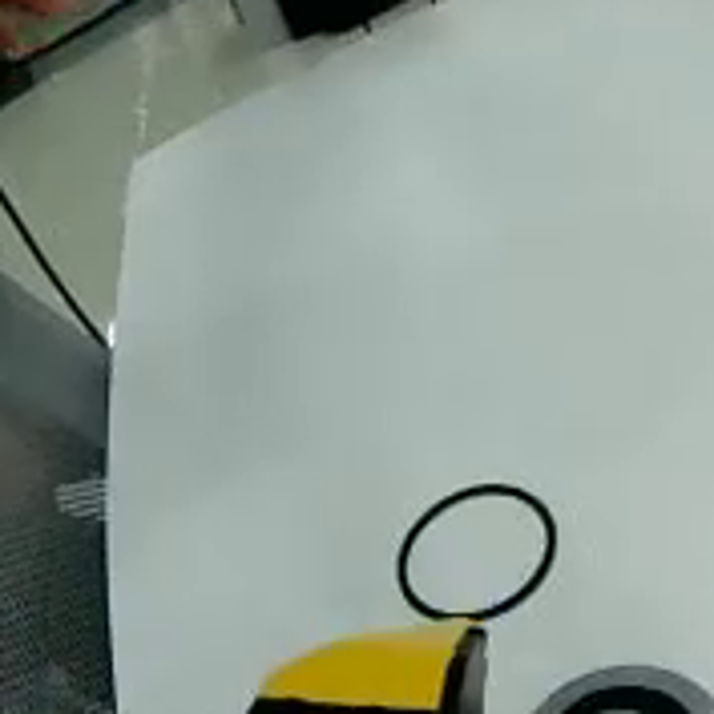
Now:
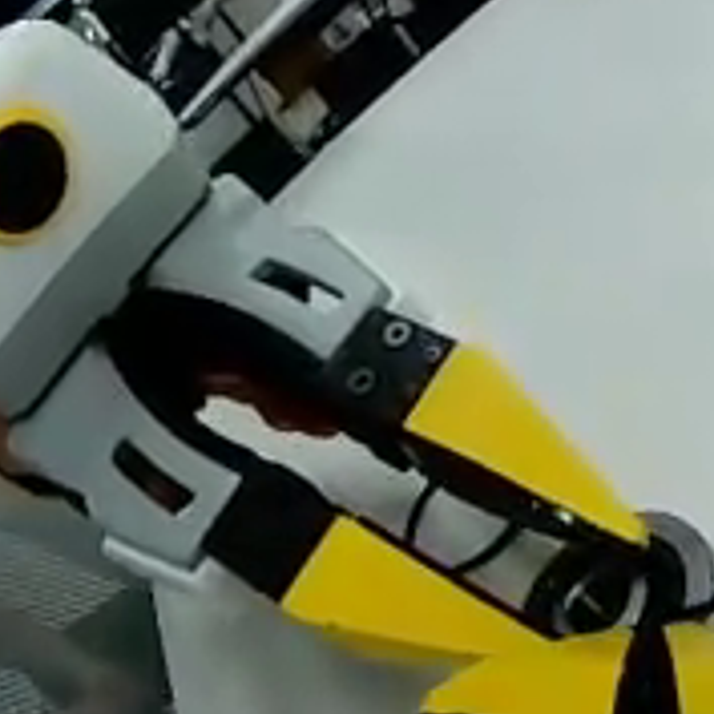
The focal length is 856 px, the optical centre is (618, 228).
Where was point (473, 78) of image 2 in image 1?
[572, 14]
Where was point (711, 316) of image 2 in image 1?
out of view
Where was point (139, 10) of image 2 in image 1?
out of view
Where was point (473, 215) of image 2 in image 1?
[542, 190]
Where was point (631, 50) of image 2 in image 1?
out of view
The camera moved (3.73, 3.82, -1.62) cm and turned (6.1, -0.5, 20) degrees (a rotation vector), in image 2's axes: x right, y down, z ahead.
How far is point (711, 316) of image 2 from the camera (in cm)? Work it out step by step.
Same point in image 1: out of view, so can't triangulate
Depth by eye ≈ 21.7 cm
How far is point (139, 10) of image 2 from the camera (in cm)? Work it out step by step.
Same point in image 1: out of view, so can't triangulate
Depth by eye ≈ 325.2 cm
